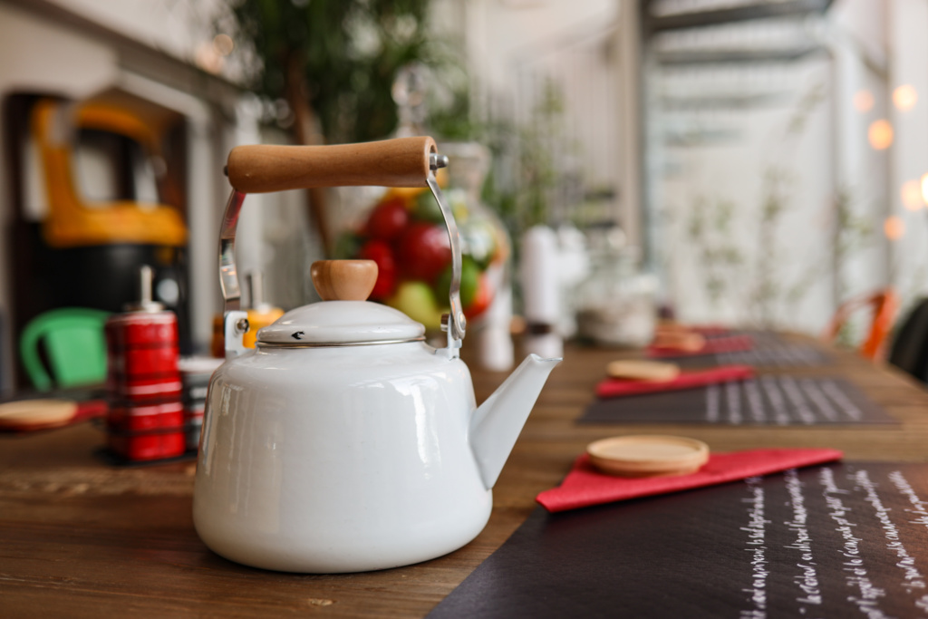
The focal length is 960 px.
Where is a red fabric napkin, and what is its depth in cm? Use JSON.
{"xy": [708, 474], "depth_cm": 67.6}
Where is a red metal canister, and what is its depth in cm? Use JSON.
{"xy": [145, 382], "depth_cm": 76.3}
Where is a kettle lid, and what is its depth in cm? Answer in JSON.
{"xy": [341, 324], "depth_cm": 53.9}
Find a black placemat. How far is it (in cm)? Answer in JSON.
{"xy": [748, 403], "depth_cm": 97.8}
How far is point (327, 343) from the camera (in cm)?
53.7
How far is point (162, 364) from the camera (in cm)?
76.9
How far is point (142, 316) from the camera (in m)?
0.755
